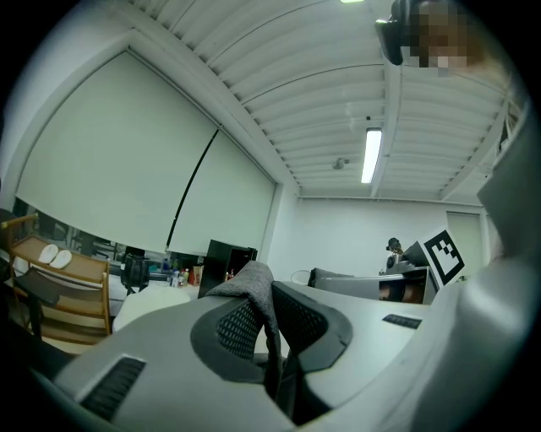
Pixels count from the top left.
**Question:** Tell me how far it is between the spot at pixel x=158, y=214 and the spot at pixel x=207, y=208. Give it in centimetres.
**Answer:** 60.5

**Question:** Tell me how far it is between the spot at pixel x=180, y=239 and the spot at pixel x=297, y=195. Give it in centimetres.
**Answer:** 304.5

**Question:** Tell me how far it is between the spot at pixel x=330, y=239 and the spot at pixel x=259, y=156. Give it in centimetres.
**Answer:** 253.7

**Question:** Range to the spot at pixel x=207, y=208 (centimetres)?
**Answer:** 156.1

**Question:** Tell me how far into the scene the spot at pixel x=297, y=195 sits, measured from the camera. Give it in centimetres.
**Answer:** 356.6

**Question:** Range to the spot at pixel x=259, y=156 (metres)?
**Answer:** 2.180

